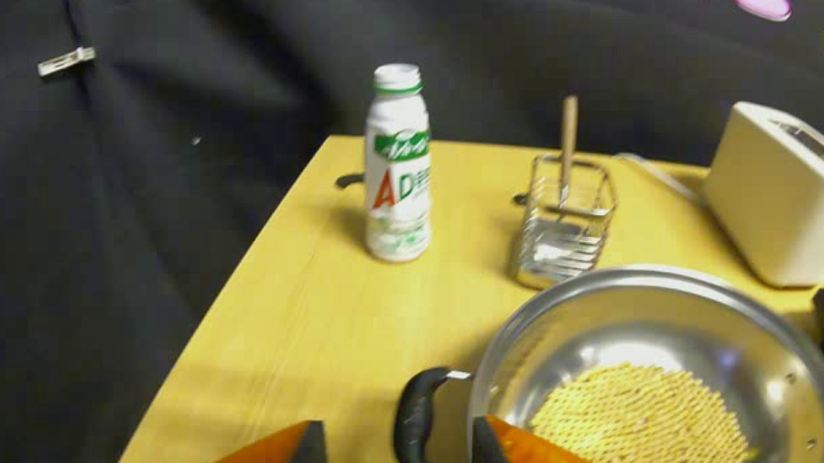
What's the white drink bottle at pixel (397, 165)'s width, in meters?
Around 0.053 m, I'd say.
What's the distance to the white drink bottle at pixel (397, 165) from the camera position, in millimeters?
About 341 mm from the camera.
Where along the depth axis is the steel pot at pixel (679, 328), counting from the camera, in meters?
The camera is 0.277 m from the steel pot at pixel (679, 328).
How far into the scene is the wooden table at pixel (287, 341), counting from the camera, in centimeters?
31.4 cm or so.
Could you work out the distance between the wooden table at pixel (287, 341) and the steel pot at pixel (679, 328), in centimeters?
Close to 30.0 cm.
